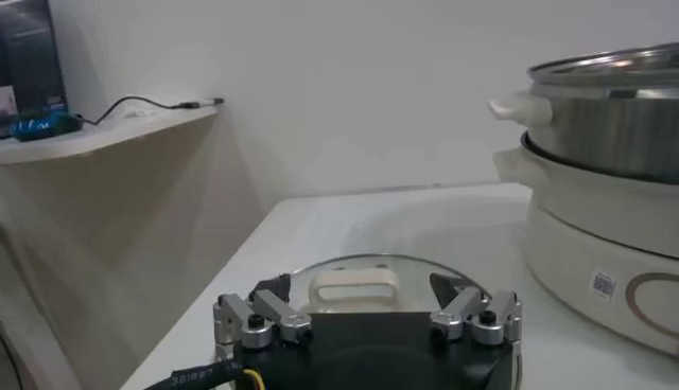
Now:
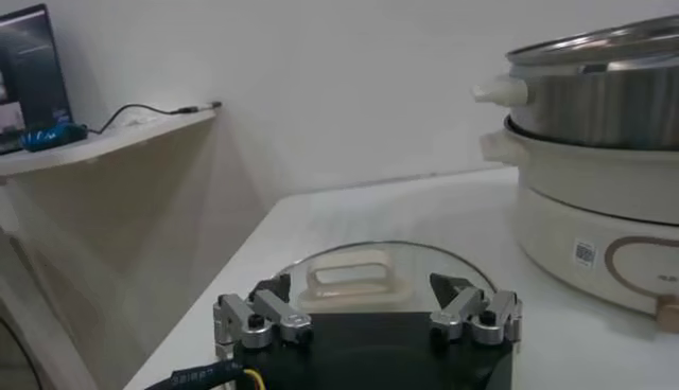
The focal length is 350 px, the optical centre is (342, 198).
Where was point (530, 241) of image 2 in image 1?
[542, 265]
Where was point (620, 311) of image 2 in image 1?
[636, 347]
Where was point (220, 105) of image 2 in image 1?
[222, 102]
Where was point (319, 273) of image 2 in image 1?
[322, 290]
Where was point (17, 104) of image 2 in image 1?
[10, 88]
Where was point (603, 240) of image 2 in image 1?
[625, 273]
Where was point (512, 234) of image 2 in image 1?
[520, 255]
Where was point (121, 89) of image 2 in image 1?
[120, 80]
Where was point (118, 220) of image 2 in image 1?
[110, 214]
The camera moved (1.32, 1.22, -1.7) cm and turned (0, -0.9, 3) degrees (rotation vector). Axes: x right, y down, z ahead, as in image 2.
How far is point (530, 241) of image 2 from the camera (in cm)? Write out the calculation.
Same point in image 1: (542, 265)
Lens distortion: small
Without the rotation = (542, 265) rotated by (0, 0.9, -3) degrees = (553, 255)
Parallax in x = 553 − 530 = 23 px
Pixels from centre = 553 − 342 = 211 px
Depth = (focal length × move right − pixels from centre × move ahead) / parallax = (350 × 1.32 − 211 × (-1.7)) / 23 = (462 − (-358.7)) / 23 = 820.7 / 23 = 35.7 cm
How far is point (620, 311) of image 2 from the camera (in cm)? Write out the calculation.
Same point in image 1: (636, 347)
Lens distortion: small
Without the rotation = (636, 347) rotated by (0, 0.9, -3) degrees = (653, 333)
Parallax in x = 653 − 620 = 33 px
Pixels from centre = 653 − 342 = 311 px
Depth = (focal length × move right − pixels from centre × move ahead) / parallax = (350 × 1.32 − 311 × (-1.7)) / 33 = (462 − (-528.7)) / 33 = 990.7 / 33 = 30.0 cm
